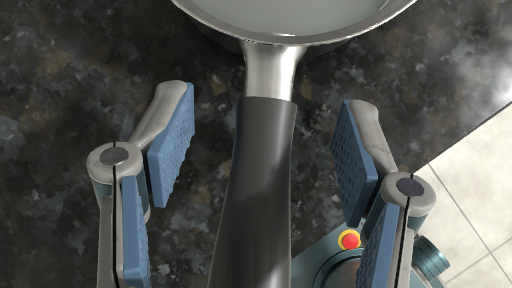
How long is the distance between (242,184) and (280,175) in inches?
0.58

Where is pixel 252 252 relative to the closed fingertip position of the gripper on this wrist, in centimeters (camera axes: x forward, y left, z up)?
(-1.1, 0.4, -4.3)

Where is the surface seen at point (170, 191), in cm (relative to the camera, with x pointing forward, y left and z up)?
(12.2, 2.9, -1.6)

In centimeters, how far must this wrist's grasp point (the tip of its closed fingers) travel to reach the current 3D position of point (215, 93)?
7.5

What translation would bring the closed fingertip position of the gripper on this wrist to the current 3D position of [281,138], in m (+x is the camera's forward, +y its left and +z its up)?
(0.000, -0.007, -0.002)

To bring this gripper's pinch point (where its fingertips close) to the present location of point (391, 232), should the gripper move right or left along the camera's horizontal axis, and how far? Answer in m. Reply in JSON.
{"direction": "right", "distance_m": 0.031}

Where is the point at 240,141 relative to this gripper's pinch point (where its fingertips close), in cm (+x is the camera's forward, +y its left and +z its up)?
(0.1, 0.9, -0.3)

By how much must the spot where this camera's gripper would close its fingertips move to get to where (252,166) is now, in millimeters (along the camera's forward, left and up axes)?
(-3, 4, -13)

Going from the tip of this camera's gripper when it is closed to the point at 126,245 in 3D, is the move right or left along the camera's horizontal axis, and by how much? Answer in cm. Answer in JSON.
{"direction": "left", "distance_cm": 3.2}

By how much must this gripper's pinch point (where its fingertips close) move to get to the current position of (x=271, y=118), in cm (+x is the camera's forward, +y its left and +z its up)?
(0.0, -0.3, 0.6)

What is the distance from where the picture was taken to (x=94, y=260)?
0.211 meters

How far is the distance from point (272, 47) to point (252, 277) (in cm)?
8.8

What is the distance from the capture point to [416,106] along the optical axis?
0.203m

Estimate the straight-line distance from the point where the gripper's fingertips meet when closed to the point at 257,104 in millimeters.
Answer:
11

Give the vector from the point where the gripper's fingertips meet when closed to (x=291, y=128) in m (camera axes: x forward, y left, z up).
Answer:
(0.004, -0.011, 0.002)

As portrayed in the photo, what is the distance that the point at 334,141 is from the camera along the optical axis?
5.65 inches

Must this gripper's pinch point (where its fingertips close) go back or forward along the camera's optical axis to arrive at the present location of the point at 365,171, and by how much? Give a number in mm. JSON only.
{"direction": "back", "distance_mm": 30}

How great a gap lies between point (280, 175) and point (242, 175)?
14 mm

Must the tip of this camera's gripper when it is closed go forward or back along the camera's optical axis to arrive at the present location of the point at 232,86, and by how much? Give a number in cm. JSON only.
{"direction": "forward", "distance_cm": 6.6}

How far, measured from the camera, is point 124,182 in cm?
9.4
